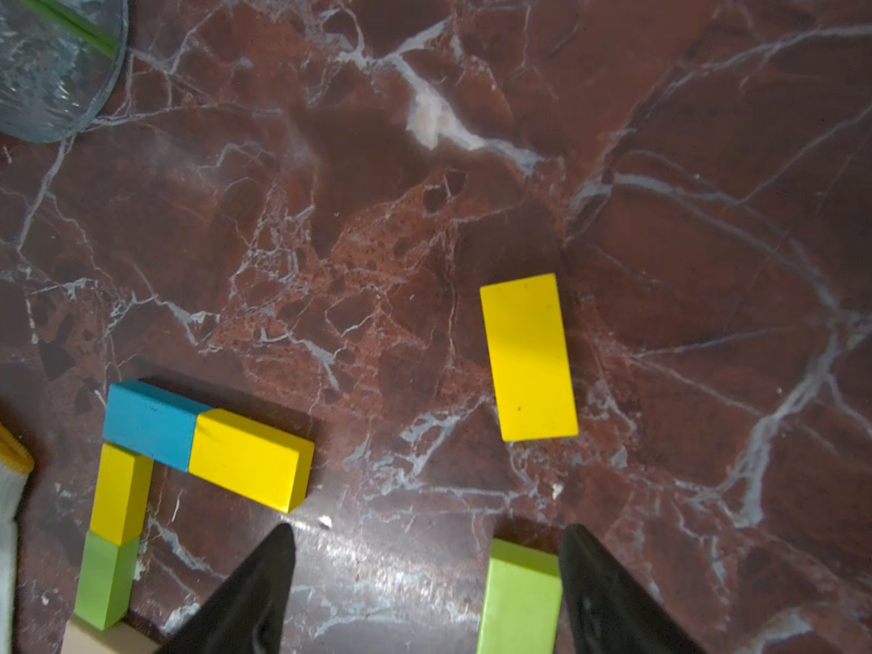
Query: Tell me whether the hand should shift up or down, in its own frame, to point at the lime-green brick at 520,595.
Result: Down.
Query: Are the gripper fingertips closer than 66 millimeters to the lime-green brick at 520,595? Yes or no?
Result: No.
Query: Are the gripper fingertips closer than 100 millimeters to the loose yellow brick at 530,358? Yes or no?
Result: Yes.
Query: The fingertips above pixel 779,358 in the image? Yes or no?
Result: No.
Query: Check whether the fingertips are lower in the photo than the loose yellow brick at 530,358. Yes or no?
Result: Yes.
